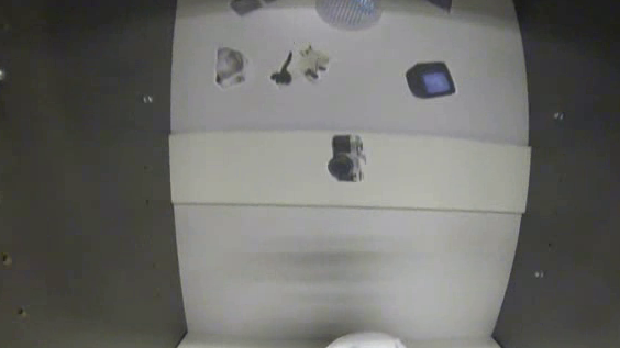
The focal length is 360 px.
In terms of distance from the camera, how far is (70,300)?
6.71 inches

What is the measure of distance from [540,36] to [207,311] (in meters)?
0.451

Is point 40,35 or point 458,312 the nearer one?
point 40,35

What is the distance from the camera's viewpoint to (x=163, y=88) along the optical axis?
0.312 metres

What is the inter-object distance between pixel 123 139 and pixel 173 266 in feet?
0.499

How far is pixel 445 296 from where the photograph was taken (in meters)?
0.327

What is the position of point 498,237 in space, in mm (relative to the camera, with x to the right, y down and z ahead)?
(188, 64, 319)

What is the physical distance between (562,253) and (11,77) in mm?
383

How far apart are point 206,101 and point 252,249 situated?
0.555ft

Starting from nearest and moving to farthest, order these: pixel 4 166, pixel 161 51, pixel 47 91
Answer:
pixel 4 166, pixel 47 91, pixel 161 51

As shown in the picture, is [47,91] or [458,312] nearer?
[47,91]

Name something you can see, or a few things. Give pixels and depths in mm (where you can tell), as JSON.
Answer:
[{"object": "camera-like block", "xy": [346, 158], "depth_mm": 326}, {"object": "glowing square", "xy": [431, 80], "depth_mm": 319}, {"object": "paler band", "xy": [254, 170]}, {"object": "white panel", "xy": [342, 52], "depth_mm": 322}, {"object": "round mesh dome", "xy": [349, 7]}]

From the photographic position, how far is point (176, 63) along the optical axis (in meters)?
0.326

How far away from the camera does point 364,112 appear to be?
324mm

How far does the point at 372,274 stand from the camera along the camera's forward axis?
33.0cm

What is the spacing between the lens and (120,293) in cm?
22.6

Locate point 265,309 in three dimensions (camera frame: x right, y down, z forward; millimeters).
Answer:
(-44, 154, 334)

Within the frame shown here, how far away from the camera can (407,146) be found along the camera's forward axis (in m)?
0.323
